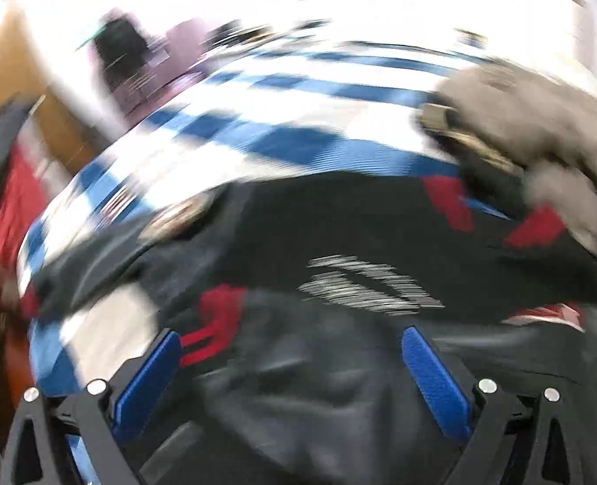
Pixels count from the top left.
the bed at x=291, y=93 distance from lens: 679 mm
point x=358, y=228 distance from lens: 304 mm
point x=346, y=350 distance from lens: 222 mm
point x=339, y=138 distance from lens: 489 mm
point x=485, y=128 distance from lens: 286 mm
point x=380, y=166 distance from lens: 416 mm
